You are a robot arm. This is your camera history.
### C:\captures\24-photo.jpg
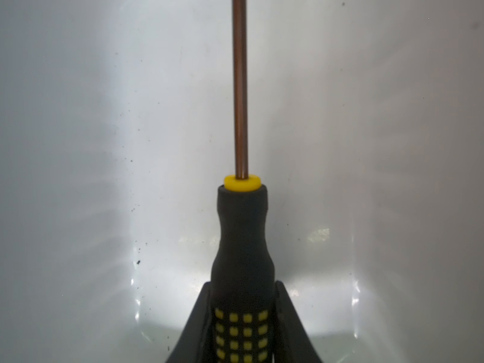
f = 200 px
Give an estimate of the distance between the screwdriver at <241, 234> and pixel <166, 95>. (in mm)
84 mm
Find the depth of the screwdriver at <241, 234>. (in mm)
73 mm
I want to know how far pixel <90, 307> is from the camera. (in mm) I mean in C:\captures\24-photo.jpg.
106 mm
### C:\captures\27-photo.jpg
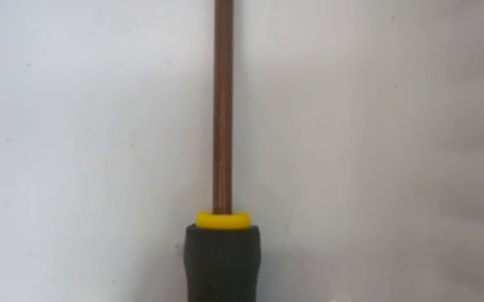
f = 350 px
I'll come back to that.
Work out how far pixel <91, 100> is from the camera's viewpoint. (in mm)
99 mm
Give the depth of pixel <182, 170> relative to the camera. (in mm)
99 mm
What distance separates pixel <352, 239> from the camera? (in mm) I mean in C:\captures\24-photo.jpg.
108 mm
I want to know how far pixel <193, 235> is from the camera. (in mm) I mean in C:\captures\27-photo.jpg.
83 mm
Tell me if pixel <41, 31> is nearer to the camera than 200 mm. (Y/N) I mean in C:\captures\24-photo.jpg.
Y
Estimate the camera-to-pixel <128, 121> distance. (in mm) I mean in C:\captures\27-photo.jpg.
99 mm
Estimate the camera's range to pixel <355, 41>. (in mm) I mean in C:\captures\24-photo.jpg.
96 mm
